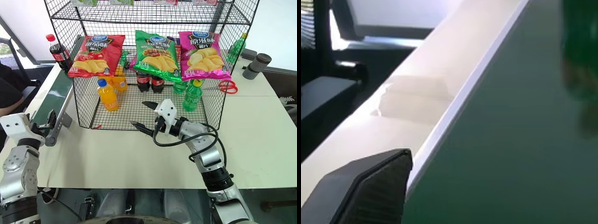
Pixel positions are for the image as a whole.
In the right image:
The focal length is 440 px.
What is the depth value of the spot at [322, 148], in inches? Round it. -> 13 in.
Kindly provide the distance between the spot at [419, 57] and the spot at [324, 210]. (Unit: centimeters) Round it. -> 36 cm.
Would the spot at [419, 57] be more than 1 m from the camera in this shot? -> No.
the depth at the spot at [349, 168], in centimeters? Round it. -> 9 cm.
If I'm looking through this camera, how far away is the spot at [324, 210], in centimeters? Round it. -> 7 cm.
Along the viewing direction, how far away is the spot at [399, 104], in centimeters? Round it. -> 36 cm.
